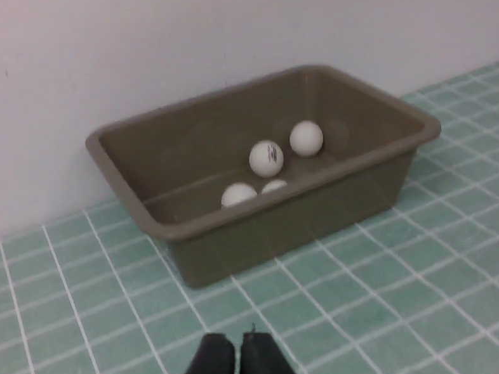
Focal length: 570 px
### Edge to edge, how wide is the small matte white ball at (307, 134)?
0.038 m

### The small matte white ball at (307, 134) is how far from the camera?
0.669 m

